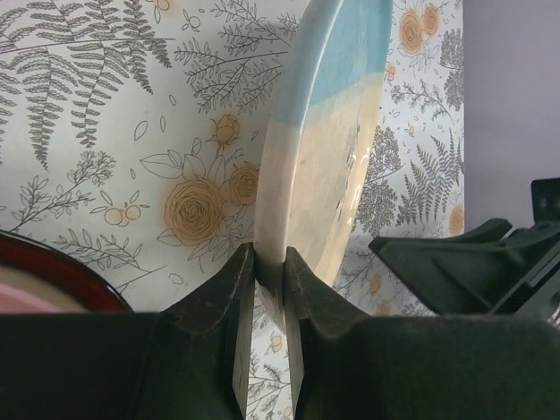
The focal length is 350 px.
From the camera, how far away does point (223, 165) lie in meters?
0.227

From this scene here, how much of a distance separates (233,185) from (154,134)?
0.061 m

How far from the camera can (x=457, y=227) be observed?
1.494 ft

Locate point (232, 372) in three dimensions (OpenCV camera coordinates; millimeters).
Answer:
(-9, 32, 68)

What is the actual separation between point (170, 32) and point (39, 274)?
0.469ft

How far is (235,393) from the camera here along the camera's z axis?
0.074 m

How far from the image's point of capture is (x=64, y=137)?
0.169m

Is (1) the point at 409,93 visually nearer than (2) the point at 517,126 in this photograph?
Yes

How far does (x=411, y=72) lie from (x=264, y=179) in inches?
11.55

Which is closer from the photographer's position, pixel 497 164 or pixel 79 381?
pixel 79 381

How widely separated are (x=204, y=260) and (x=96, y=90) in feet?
0.377

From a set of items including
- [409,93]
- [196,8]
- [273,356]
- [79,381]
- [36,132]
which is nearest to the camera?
[79,381]

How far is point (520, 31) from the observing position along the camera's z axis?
1.326ft

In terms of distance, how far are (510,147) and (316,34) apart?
42.8cm

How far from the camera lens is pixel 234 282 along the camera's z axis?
10.0 cm

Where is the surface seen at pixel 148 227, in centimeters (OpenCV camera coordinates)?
(-7.6, 1.0, 20.1)

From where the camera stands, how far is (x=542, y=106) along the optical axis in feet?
1.340

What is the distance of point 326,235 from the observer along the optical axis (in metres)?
0.241

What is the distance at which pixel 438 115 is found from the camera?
0.393m

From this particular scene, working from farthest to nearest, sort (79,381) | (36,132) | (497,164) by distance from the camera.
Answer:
1. (497,164)
2. (36,132)
3. (79,381)

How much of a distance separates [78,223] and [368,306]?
0.892ft

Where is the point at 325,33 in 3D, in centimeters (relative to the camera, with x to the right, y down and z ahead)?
(1.5, -5.9, 11.8)

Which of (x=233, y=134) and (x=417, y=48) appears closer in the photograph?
(x=233, y=134)
